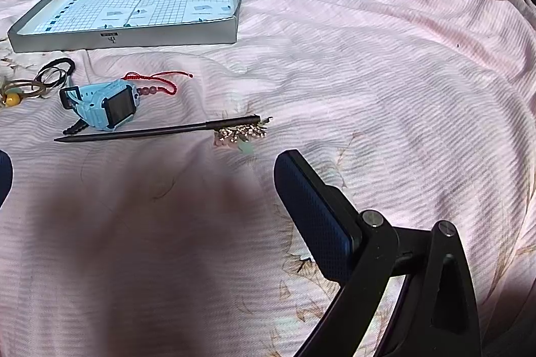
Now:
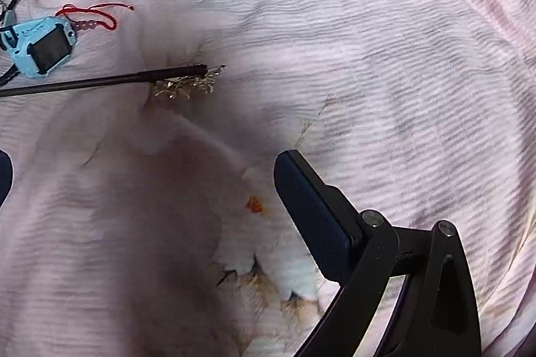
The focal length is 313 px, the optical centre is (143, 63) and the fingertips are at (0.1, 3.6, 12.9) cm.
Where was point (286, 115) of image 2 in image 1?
[324, 147]
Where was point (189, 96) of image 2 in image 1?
[247, 140]
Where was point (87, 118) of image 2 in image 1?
[163, 159]
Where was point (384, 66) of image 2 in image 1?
[394, 104]
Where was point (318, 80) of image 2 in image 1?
[345, 121]
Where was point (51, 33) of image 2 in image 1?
[122, 92]
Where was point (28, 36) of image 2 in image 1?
[102, 93]
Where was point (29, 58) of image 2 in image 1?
[103, 111]
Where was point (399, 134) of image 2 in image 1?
[413, 147]
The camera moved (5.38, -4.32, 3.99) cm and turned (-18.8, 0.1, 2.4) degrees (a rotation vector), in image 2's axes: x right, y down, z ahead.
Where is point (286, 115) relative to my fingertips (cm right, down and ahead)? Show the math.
Same point in image 1: (324, 147)
Lens distortion: too large to triangulate
Estimated depth ≈ 17.5 cm
Right of the camera ≈ 8.7 cm
Down from the camera ≈ 3.2 cm
Offset = (right, down, depth) - fingertips = (8.7, 3.2, 17.5) - (0.1, 3.6, 12.9) = (8.6, -0.4, 4.6) cm
Between the fingers? no
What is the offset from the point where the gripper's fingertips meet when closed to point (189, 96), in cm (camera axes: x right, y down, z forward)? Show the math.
Same point in image 1: (247, 140)
Lens distortion: too large to triangulate
Estimated depth ≈ 20.1 cm
Right of the camera = (x - centre x) * depth / focal length = (189 - 143) * 20.1 / 313 = 3.0 cm
Down from the camera = (y - centre y) * depth / focal length = (96 - 63) * 20.1 / 313 = 2.1 cm
Offset = (right, down, depth) - fingertips = (3.0, 2.1, 20.1) - (0.1, 3.6, 12.9) = (2.9, -1.5, 7.2) cm
Between the fingers? no
